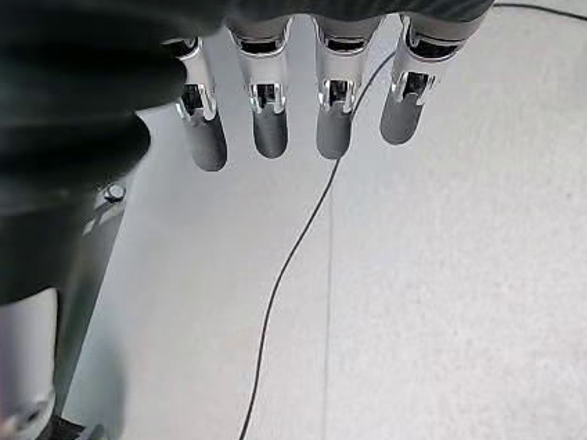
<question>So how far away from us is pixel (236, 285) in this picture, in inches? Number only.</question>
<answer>34.4</answer>
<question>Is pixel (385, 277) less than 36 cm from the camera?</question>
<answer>nope</answer>
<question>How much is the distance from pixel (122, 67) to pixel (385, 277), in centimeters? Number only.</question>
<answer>62.3</answer>
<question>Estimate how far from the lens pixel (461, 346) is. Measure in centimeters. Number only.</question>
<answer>53.2</answer>
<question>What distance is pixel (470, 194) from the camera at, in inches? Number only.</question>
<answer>24.1</answer>
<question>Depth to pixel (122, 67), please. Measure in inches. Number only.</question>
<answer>2.2</answer>
